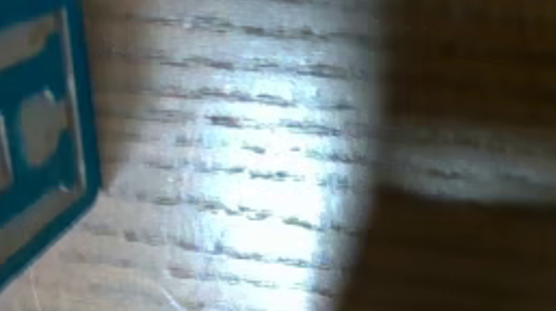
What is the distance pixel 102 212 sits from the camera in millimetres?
98

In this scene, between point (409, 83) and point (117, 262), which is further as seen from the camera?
point (117, 262)

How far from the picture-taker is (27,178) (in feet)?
0.26

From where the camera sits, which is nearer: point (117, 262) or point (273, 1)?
point (273, 1)

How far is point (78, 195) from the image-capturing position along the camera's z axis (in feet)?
0.30

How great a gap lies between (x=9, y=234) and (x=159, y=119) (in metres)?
0.02

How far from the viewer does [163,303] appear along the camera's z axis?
103 mm

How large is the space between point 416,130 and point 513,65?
1.3 cm

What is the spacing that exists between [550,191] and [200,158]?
4.3cm

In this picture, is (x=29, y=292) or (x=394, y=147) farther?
(x=29, y=292)

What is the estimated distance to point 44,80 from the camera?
0.08 m

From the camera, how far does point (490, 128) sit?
77mm

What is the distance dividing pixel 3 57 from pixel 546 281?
0.06 meters

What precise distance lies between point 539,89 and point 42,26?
2.06 inches

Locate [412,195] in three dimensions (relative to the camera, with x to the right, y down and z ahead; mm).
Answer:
(16, 5, 84)

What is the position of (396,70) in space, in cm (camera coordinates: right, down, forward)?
(1.3, -0.9, 7.8)

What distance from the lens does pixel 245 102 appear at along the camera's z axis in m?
0.09

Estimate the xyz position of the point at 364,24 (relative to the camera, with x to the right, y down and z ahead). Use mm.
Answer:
(10, -14, 77)

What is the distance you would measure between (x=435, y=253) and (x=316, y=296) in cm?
1.8

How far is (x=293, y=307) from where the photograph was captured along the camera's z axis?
9.7 centimetres

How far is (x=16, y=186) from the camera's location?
7.9cm
